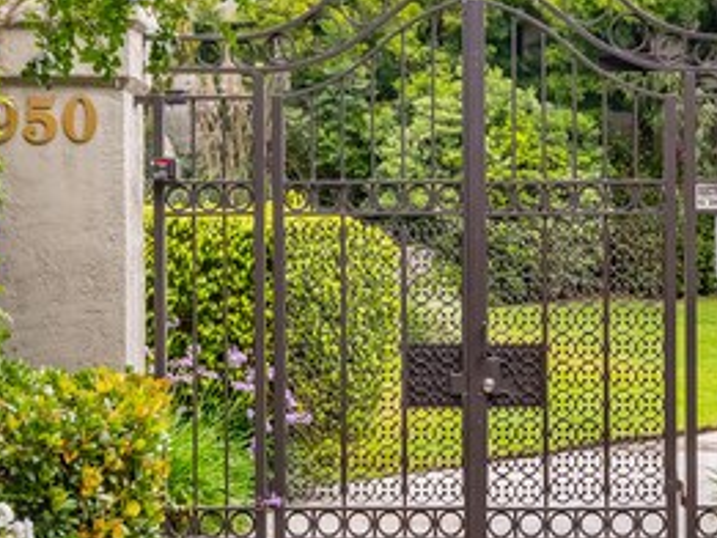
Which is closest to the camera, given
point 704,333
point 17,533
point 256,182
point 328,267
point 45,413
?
point 17,533

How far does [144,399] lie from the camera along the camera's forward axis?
254 inches

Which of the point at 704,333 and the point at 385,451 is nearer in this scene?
the point at 385,451

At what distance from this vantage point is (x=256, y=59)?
812cm

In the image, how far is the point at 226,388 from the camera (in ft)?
32.1

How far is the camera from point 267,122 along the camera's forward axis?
870 cm

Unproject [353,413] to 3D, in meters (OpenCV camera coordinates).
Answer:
(-0.03, 0.88, 10.00)

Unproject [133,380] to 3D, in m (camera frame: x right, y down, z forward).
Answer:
(-0.95, 0.47, 7.02)

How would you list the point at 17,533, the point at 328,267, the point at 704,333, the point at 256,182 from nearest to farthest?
1. the point at 17,533
2. the point at 256,182
3. the point at 328,267
4. the point at 704,333

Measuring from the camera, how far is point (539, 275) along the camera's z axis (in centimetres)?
833

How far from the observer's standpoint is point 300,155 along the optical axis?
14256 millimetres

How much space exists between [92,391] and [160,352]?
1.63 metres

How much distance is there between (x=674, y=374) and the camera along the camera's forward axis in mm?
7840

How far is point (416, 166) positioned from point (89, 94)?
6.37 metres

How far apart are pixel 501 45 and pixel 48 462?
42.3 feet

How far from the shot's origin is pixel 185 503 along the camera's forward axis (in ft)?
26.8

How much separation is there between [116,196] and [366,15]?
9.50 m

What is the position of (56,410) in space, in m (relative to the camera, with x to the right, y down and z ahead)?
(-1.11, 0.52, 6.11)

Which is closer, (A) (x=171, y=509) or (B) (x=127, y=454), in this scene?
(B) (x=127, y=454)

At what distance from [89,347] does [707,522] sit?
139 inches

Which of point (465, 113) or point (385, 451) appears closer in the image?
point (465, 113)

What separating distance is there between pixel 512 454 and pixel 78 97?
2929 millimetres

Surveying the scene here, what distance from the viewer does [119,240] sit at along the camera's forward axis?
25.6ft
